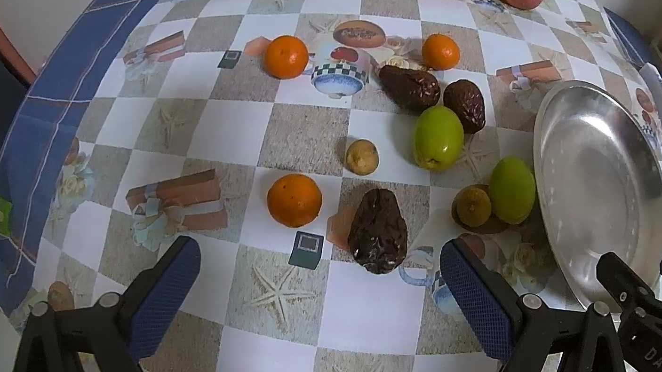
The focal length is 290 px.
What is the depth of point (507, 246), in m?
0.170
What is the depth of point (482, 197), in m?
0.169
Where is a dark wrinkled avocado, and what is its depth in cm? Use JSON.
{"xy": [463, 97], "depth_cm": 19.9}
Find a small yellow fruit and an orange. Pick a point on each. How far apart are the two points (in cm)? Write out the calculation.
Small yellow fruit: pixel (361, 159), depth ≈ 19.1 cm
Orange: pixel (293, 199), depth ≈ 17.3 cm
Gap in the image plane ≈ 5.0 cm
Depth gap = 19.1 - 17.3 = 1.8 cm
Distance = √(gap in the image plane² + depth gap²) = √(5.0² + 1.8²) = 5.3 cm
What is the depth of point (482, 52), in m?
0.246
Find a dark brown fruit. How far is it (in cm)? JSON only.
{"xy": [377, 239], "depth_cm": 15.5}
